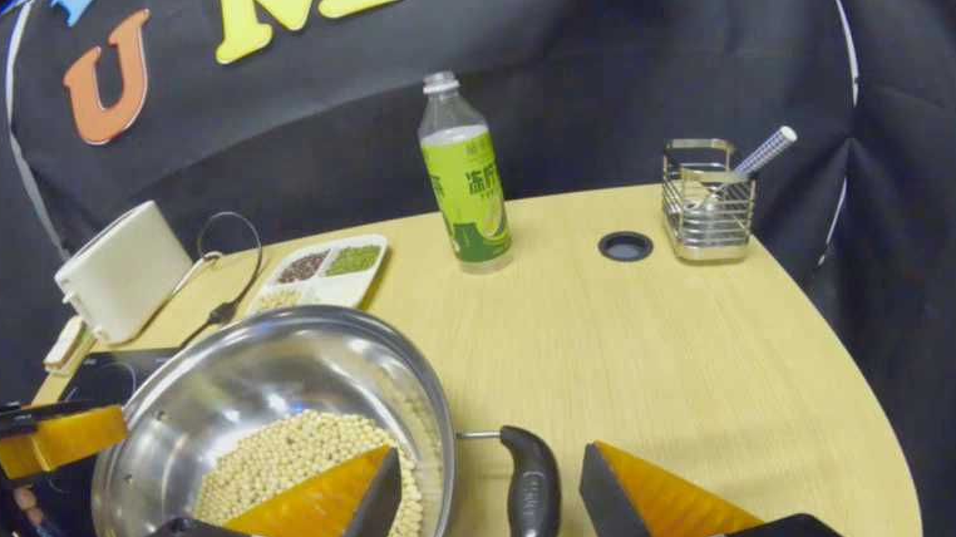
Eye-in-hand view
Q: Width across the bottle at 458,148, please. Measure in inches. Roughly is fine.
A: approximately 2 in
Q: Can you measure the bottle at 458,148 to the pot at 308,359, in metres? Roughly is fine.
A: approximately 0.22 m
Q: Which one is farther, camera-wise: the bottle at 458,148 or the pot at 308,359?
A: the bottle
